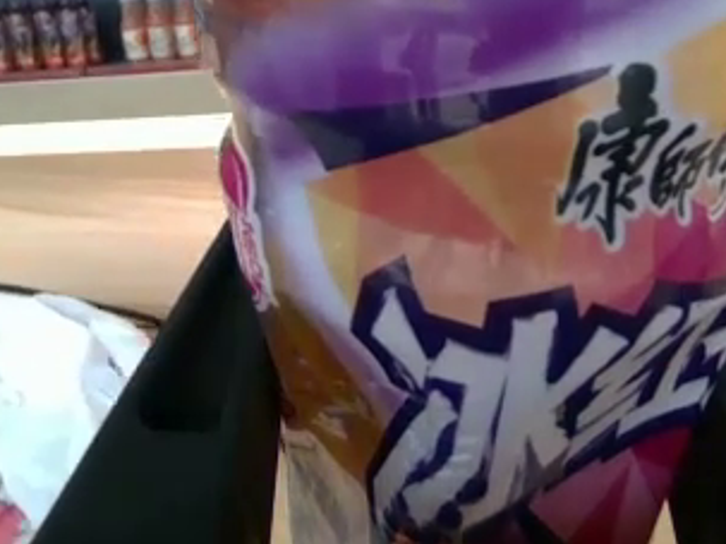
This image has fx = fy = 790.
Tell me how far into the scene pixel (17, 142) sits, measured from the camera.

Around 47.3cm

Where along the depth axis is the bottle @ (523, 224), counting from the camera?

Around 6.4cm

Tell me if pixel (75, 504) is nearer to the camera than 17cm. Yes or no?

Yes

From pixel (75, 504), how far is the bottle @ (523, 224)?

Around 4.7cm

i need the depth for pixel (681, 178)

Around 6.4cm

